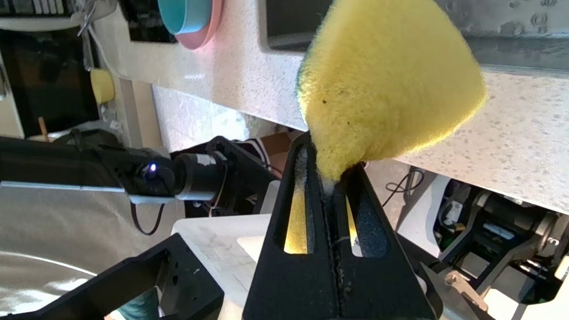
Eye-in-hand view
The point at x=567, y=129 lies at roughly 257 mm from the camera.
The range from the camera to the point at x=36, y=93 is 1245 mm.
The distance separating the point at x=550, y=192 and the point at x=26, y=58 is roughly 1456 mm.
